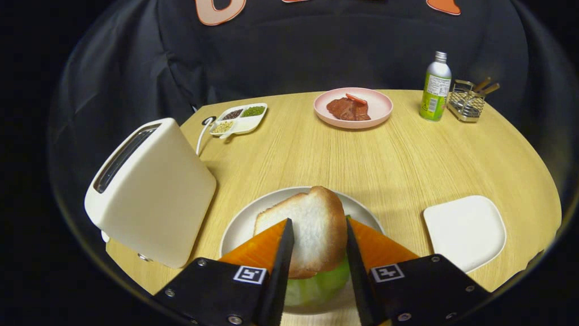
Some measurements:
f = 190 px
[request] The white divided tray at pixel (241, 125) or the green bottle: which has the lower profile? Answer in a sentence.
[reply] The white divided tray is less tall.
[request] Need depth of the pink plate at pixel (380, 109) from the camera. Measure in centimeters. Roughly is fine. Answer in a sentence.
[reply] It's 47 centimetres away.
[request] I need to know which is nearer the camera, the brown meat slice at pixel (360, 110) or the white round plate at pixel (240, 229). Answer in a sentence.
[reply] That would be the white round plate.
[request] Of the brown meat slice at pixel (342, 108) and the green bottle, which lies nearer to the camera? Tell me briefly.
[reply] Closer: the green bottle
